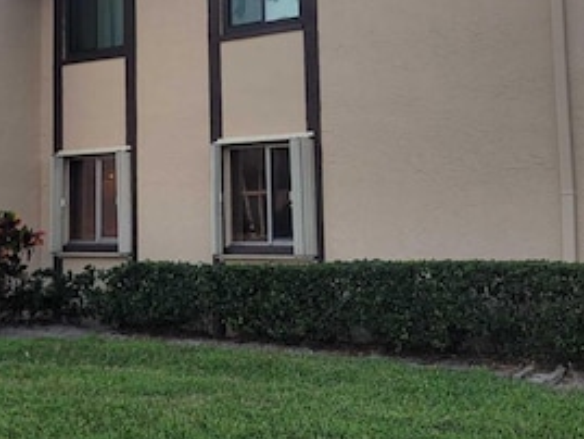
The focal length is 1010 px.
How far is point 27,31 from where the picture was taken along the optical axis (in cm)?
1441

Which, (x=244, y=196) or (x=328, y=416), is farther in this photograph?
(x=244, y=196)

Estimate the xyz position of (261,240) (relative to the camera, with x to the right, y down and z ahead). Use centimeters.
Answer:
(-38, 25, 1266)

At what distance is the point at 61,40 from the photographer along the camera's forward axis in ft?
47.2

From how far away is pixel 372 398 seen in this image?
792cm

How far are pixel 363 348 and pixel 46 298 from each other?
463 centimetres

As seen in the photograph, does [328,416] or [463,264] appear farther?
[463,264]

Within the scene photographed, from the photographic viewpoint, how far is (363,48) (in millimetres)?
11781

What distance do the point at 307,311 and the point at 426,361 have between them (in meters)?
1.44

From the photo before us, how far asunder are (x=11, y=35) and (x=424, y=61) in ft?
20.4

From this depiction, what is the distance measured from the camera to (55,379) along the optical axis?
27.5ft

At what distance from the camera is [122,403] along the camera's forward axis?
732 cm

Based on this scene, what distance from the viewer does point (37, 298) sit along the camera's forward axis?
1333cm

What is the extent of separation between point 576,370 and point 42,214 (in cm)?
789

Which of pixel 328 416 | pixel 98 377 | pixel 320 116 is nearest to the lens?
pixel 328 416

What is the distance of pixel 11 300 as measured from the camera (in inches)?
517

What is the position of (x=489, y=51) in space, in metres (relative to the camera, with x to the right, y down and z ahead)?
(2.08, -1.79, 11.00)

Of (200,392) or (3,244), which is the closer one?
(200,392)

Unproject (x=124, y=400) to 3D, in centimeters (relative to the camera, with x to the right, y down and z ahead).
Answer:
(-121, 130, 741)

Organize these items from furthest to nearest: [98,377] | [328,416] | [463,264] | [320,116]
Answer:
[320,116]
[463,264]
[98,377]
[328,416]

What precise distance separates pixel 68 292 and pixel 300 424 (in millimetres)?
7182

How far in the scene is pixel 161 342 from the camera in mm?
11316

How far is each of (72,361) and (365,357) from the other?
2.90 metres
